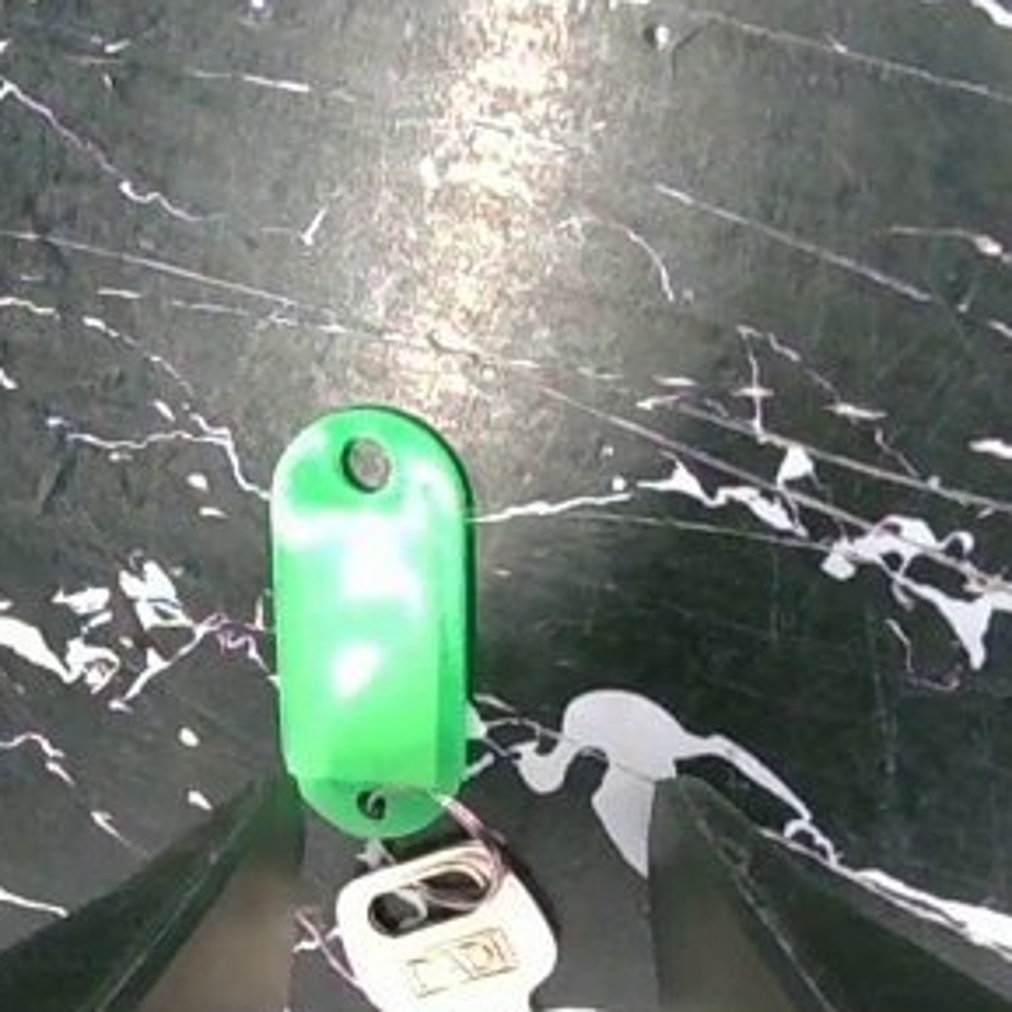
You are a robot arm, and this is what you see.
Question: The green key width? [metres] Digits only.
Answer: 0.022

